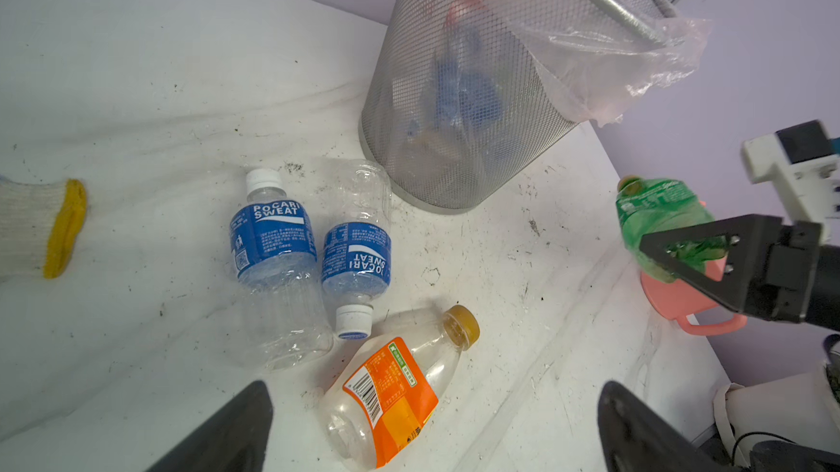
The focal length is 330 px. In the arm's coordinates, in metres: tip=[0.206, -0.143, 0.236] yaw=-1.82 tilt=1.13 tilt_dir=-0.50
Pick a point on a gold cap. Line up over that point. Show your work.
Gold cap: at (467, 334)
Going straight down, the gripper lands at: (303, 440)
Gap right in the picture ≈ 0.125 m
Gap up in the picture ≈ 0.078 m
Picture right, in the arm's axes = (cos(yaw), sin(yaw)) = (cos(-1.82), sin(-1.82)) = (-0.247, -0.969)
Picture up, in the arm's axes = (-sin(yaw), cos(yaw)) = (0.969, -0.247)
Move = gap right × picture right + gap up × picture up = 0.125 × (-0.247, -0.969) + 0.078 × (0.969, -0.247) = (0.045, -0.140) m
Target = tip + move = (0.206, -0.143) + (0.045, -0.140) = (0.251, -0.283) m
Length of the move = √(0.045² + (-0.140)²) = 0.147 m
Lined up before moving (within 0.02 m)? 0.147 ≥ 0.02, so no
